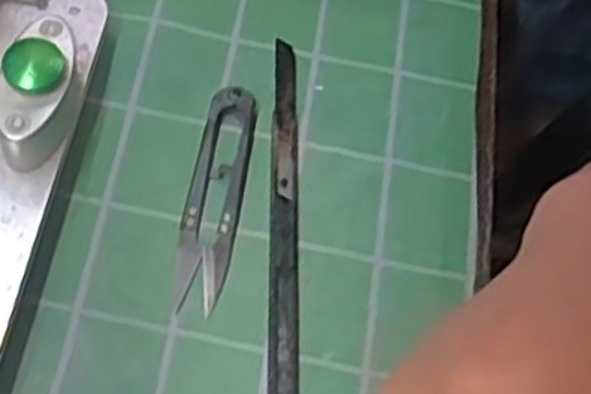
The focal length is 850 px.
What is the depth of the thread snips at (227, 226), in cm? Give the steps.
Endpoints: (246, 89), (204, 315)
Physical span ≈ 9.6 cm
Apparent span = √((246 − 204)² + (315 − 89)²) = 230 px
Distance = focal length × physical span ÷ apparent span = 850 × 9.6 ÷ 230 = 35.5 cm
